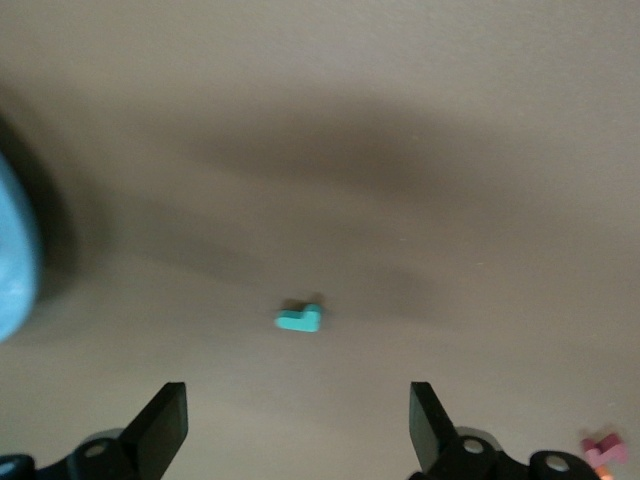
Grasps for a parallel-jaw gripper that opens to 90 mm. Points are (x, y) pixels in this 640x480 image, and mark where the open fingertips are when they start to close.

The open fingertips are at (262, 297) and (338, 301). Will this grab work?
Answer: No

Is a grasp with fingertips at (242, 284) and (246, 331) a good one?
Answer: No

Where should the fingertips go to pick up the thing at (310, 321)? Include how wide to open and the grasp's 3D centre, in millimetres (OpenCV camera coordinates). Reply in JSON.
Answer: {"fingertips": [[300, 289], [300, 336]], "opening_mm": 36, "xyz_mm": [-14, 43, 240]}

